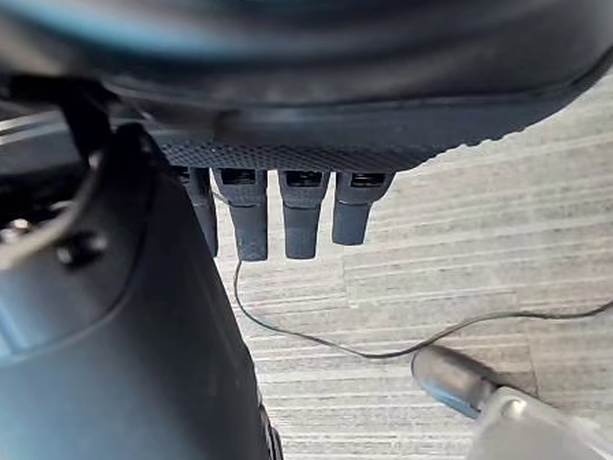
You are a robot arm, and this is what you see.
The camera sees the point at (374, 160) at a depth of 9 cm.
The point at (10, 116) sits 5 cm from the camera.
Of the point at (556, 371) and the point at (243, 352), the camera is closer to the point at (243, 352).
From the lens, the point at (93, 406) is about 6 cm away.
The nearer to the camera, of the point at (423, 418) and the point at (363, 152), is the point at (363, 152).
